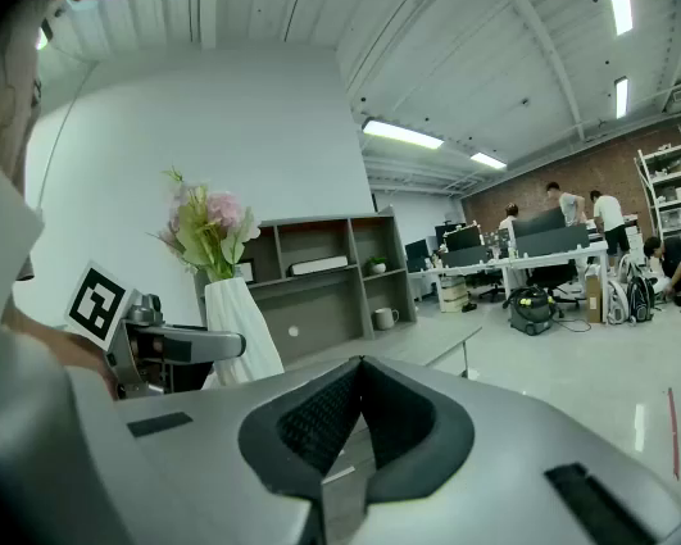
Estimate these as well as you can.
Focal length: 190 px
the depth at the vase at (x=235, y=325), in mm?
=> 185 mm, roughly.
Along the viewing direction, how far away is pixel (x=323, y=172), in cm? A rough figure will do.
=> Close to 98 cm.
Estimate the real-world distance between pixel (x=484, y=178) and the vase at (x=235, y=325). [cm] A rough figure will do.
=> I'd say 589 cm.
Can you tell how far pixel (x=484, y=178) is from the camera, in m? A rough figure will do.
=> Its depth is about 3.92 m.
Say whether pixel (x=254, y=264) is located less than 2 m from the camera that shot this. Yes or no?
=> Yes
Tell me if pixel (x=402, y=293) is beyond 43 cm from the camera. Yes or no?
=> Yes
